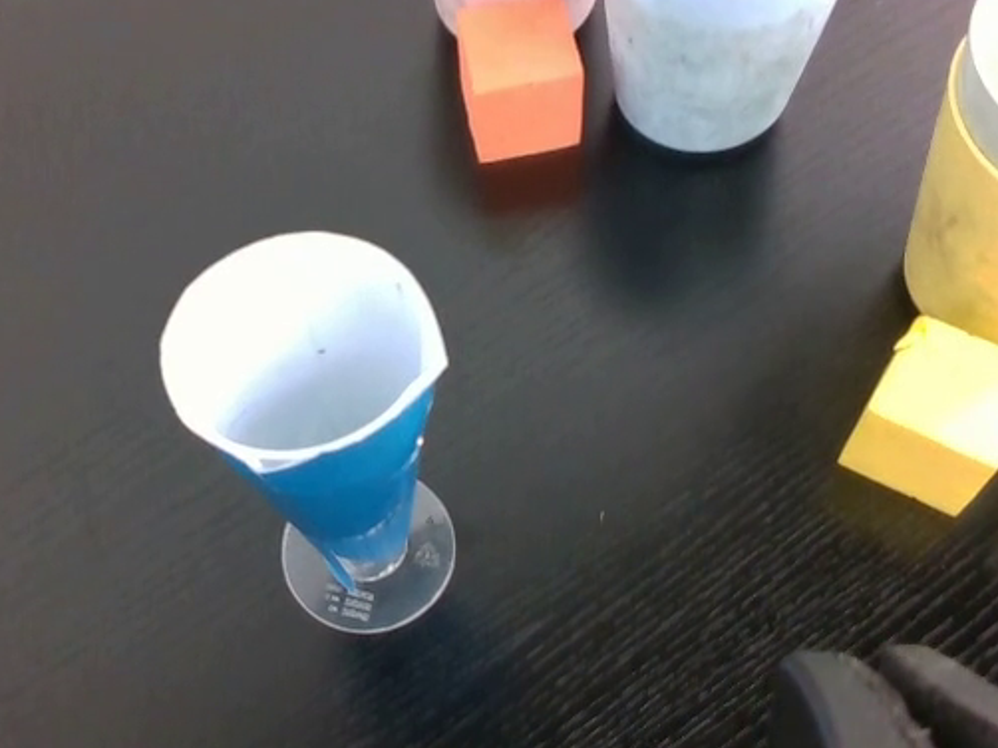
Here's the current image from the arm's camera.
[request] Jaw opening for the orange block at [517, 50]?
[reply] about 3.9 cm
